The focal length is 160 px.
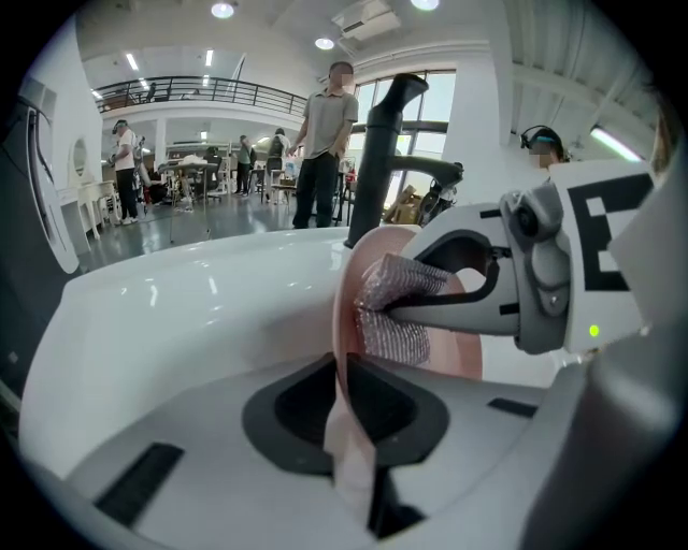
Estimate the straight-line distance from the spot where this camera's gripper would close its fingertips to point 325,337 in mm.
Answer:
21

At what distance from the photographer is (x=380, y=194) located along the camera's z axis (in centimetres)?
17.7

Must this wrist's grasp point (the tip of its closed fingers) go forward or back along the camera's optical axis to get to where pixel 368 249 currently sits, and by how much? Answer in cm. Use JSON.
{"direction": "forward", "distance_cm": 3.5}

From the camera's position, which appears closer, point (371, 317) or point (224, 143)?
point (371, 317)

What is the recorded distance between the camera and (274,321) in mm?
107

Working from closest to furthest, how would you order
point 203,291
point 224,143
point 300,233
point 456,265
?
point 203,291 < point 456,265 < point 300,233 < point 224,143

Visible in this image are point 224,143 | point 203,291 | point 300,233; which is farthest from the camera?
point 224,143

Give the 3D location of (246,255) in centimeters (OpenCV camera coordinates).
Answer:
(-9.4, -1.8, 14.7)

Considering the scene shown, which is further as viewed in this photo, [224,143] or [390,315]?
[224,143]

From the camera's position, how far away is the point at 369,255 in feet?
0.482

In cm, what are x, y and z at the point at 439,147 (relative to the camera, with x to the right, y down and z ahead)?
(235.2, -302.3, 292.9)

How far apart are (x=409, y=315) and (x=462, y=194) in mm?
3903

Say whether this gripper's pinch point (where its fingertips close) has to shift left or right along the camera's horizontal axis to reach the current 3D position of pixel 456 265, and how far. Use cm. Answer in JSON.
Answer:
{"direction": "right", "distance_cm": 10.0}

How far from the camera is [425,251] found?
0.393ft

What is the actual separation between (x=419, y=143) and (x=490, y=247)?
495.3cm

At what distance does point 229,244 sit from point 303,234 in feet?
0.304

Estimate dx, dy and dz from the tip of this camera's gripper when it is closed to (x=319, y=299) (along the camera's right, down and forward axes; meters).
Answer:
(-0.026, -0.032, 0.024)

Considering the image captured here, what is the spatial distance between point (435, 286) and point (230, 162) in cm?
601.0

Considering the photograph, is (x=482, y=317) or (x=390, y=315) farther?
(x=390, y=315)

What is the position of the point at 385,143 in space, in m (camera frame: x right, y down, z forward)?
(0.049, -0.143, 0.146)

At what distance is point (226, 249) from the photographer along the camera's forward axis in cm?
14.2

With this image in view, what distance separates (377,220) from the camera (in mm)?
195

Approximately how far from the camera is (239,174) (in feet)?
12.298

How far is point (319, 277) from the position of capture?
6.08 inches

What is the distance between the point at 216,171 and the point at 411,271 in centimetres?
420.5

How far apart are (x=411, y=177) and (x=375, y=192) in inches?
181.29

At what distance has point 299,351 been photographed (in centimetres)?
10.3
